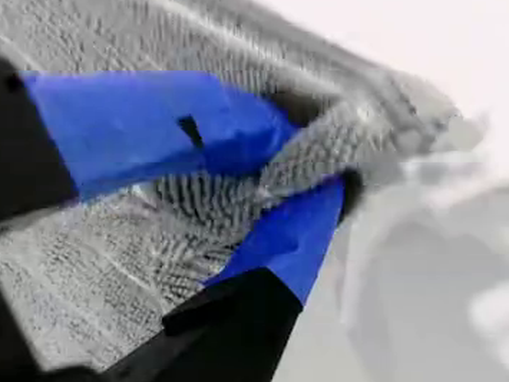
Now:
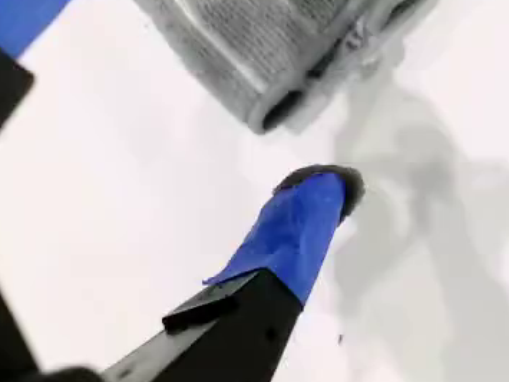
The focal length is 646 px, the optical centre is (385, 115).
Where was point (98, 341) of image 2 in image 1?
out of view
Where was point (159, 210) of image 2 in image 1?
out of view
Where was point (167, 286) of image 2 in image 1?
out of view
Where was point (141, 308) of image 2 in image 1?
out of view
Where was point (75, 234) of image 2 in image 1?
out of view
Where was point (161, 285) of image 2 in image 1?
out of view
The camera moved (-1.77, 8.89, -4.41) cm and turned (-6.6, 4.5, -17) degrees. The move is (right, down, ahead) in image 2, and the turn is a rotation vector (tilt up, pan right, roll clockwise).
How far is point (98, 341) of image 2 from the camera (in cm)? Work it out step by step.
Match in image 1: out of view, so can't triangulate
Estimated depth ≈ 26.4 cm
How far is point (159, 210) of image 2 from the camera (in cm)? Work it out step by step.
Match in image 1: out of view, so can't triangulate
Estimated depth ≈ 24.4 cm
